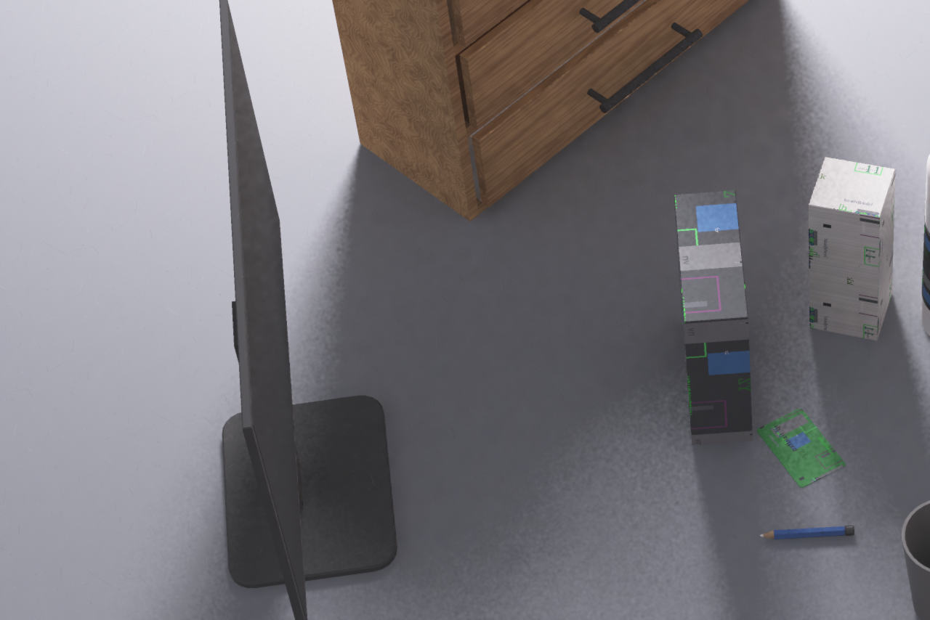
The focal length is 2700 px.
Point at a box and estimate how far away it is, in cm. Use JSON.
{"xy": [714, 317], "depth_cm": 259.5}
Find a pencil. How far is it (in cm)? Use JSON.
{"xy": [810, 532], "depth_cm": 265.4}
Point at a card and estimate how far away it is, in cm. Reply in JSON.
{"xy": [801, 447], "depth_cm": 273.1}
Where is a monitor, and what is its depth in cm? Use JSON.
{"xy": [322, 428], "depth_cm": 279.8}
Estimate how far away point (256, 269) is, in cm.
248.0
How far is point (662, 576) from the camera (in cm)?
265.0
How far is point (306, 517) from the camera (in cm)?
272.8
